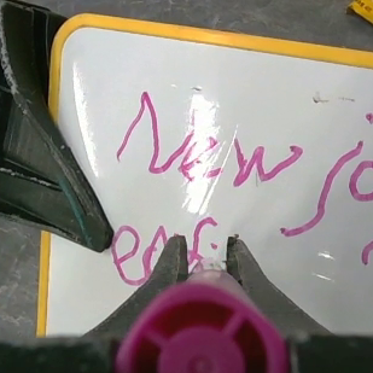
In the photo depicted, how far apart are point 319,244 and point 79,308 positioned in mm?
128

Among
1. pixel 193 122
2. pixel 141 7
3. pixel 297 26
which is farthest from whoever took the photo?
pixel 141 7

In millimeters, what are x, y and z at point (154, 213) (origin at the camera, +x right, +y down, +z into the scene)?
(-15, 12, 221)

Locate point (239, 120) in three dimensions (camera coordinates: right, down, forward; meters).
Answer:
(0.023, -0.028, 0.201)

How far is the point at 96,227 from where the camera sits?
0.748 feet

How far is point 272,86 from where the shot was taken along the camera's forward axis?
0.637ft

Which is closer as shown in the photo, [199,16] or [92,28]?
[92,28]

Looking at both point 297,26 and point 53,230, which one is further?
point 297,26

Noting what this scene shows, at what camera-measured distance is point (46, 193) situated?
0.23 m

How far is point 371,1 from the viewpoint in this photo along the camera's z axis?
34.2 centimetres

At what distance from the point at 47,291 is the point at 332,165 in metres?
0.16

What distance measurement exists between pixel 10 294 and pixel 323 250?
0.871ft

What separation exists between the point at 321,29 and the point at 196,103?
0.21 m

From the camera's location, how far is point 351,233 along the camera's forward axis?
0.608 ft

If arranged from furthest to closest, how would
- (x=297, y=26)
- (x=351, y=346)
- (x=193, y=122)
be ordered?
(x=297, y=26), (x=193, y=122), (x=351, y=346)

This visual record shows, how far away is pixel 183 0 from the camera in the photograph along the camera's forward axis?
0.44 m

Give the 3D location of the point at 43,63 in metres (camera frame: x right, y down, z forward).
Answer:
(-0.072, -0.062, 0.242)

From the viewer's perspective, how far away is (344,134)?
0.602 feet

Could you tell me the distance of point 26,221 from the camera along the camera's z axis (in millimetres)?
239

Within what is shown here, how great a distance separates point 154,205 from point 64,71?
7.8 centimetres

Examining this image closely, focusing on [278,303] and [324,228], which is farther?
[324,228]

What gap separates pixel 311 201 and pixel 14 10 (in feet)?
0.52

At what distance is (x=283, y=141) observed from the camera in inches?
7.66
